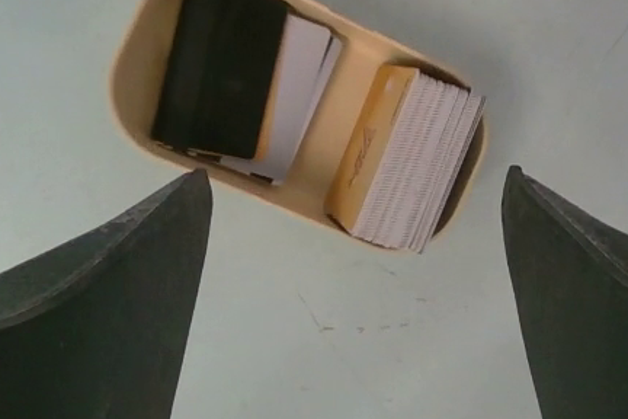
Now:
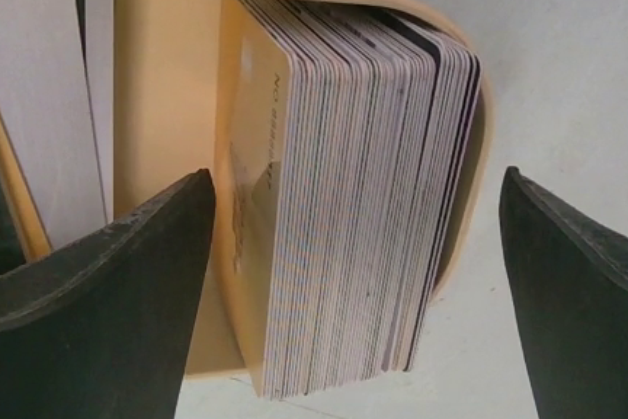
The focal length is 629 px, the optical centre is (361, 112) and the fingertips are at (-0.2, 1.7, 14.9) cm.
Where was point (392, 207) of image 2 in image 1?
[431, 168]
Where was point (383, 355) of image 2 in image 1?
[411, 239]
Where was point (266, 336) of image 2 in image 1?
[362, 207]
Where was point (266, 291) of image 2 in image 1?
[365, 194]
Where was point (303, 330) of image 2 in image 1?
[377, 215]
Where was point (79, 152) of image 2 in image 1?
[297, 117]
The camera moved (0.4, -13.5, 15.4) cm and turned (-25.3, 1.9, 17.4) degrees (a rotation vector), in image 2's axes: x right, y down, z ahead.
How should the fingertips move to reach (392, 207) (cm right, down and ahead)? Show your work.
Same point in image 1: (431, 168)
Lens distortion: small
Without the rotation = (431, 168) rotated by (25.3, -1.9, -17.4) degrees = (384, -137)
Parallax in y = -137 - 207 = -344 px
Pixels from centre = -137 - 112 = -249 px
Depth = (focal length * move down - pixels from centre * move ahead) / parallax = (629 * (-13.5) - (-249) * 15.4) / (-344) = (-8491.5 - (-3834.6)) / (-344) = -4656.9 / (-344) = 13.5 cm
Right of the camera = (x - centre x) * depth / focal length = (392 - 361) * 13.5 / 629 = 0.7 cm
Down from the camera = (y - centre y) * depth / focal length = (207 - 112) * 13.5 / 629 = 2.0 cm
Offset = (right, down, depth) - fingertips = (0.7, 2.0, 13.5) - (-0.2, 1.7, 14.9) = (0.9, 0.3, -1.4) cm
Between the fingers? yes
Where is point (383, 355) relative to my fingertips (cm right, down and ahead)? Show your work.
Same point in image 1: (411, 239)
Lens distortion: small
Without the rotation = (411, 239) rotated by (25.3, -1.9, -17.4) degrees = (384, -57)
Parallax in y = -57 - 355 = -412 px
Pixels from centre = -57 - 112 = -169 px
Depth = (focal length * move down - pixels from centre * move ahead) / parallax = (629 * (-13.5) - (-169) * 15.4) / (-412) = (-8491.5 - (-2602.6)) / (-412) = -5888.9 / (-412) = 14.3 cm
Right of the camera = (x - centre x) * depth / focal length = (383 - 361) * 14.3 / 629 = 0.5 cm
Down from the camera = (y - centre y) * depth / focal length = (355 - 112) * 14.3 / 629 = 5.5 cm
Offset = (right, down, depth) - fingertips = (0.5, 5.5, 14.3) - (-0.2, 1.7, 14.9) = (0.7, 3.8, -0.6) cm
Between the fingers? no
